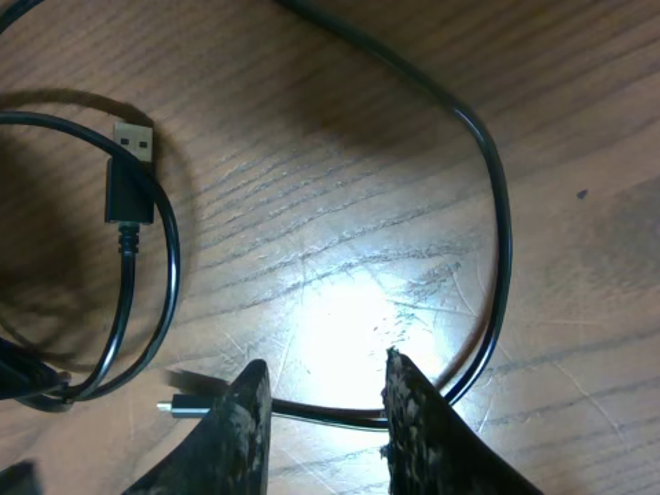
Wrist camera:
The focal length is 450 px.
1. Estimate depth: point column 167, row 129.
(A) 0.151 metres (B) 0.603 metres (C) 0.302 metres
(A)
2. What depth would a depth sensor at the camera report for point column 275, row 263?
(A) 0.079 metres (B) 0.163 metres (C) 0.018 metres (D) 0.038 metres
(B)
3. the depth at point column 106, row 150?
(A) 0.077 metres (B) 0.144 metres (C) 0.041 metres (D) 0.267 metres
(B)
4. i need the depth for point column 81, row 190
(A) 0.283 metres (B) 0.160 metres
(B)
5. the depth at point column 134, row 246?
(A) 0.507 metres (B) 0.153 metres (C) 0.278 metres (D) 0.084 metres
(B)
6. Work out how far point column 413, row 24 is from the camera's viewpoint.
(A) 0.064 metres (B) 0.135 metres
(B)
